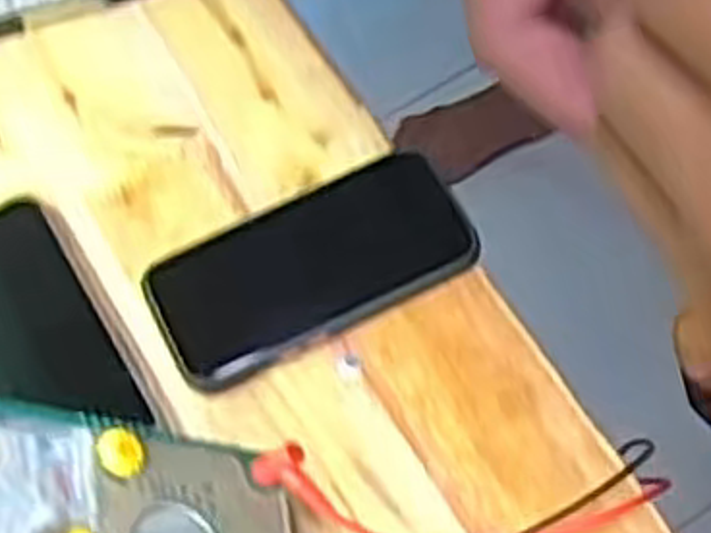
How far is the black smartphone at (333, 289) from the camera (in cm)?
62.5
